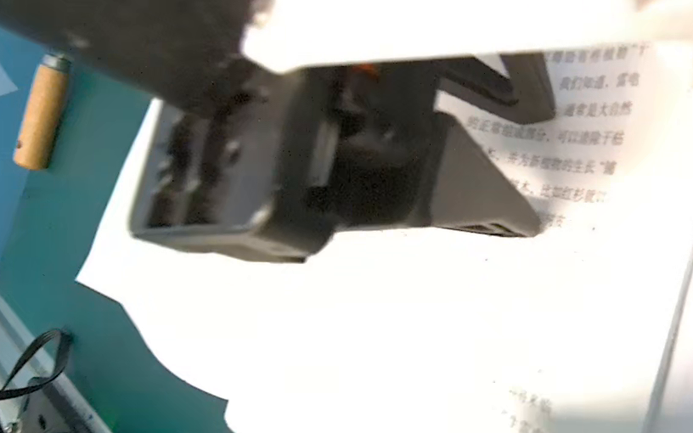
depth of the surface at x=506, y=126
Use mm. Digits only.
192
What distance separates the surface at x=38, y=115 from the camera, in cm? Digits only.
53.8
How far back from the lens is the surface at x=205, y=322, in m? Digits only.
0.305
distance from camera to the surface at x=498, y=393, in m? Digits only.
0.169
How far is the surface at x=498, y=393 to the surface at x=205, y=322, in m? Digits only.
0.179
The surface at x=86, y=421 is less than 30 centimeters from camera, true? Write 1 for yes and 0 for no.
0
